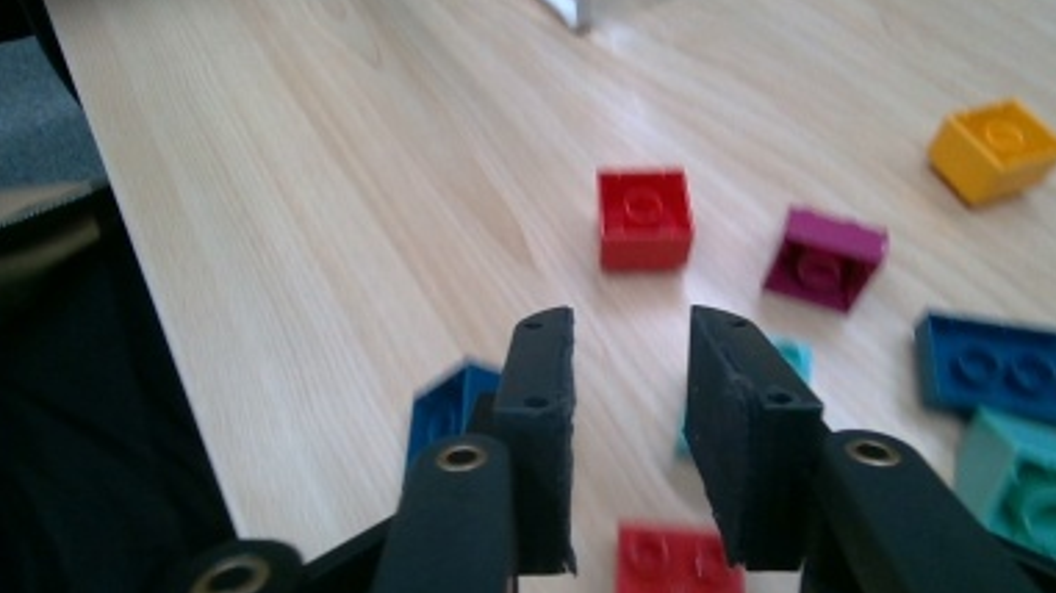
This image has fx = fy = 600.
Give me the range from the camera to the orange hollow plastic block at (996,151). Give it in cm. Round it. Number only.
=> 23
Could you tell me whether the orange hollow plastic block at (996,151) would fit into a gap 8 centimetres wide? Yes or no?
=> Yes
